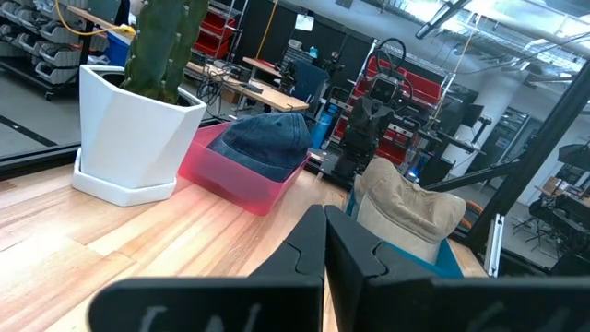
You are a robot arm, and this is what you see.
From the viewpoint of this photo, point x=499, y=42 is 4.35 metres away.
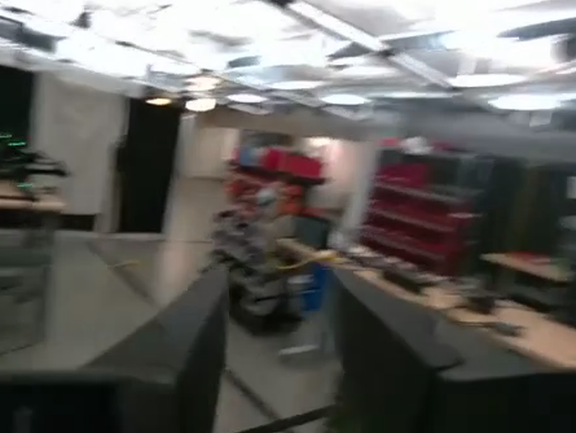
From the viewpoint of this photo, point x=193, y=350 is 0.07 metres away.
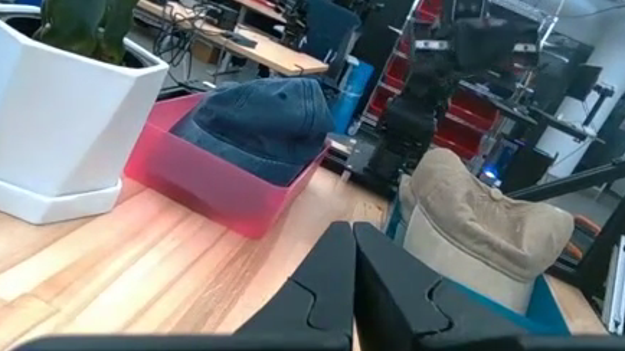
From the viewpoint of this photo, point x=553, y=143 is 4.41 metres away.
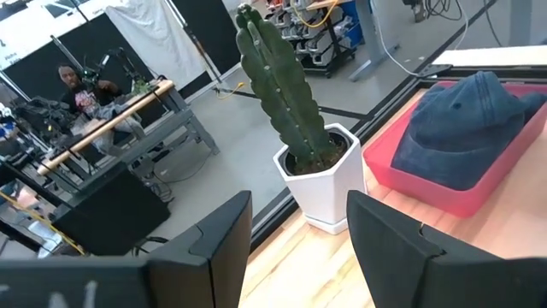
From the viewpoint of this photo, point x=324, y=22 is 2.98 metres away.
